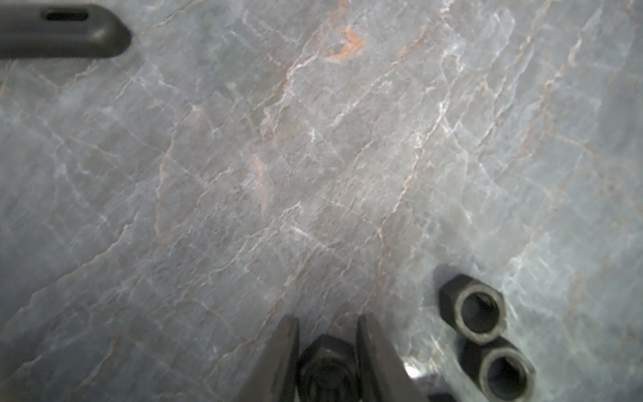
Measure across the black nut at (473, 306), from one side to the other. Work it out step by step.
True span ≈ 2.0 cm
Edge pixels: (457, 331), (488, 285)
Span in pixels = √((488 - 457)² + (331 - 285)²) = 55 px
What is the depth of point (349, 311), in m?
0.10
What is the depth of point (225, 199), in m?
0.11
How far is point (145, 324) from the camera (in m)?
0.10
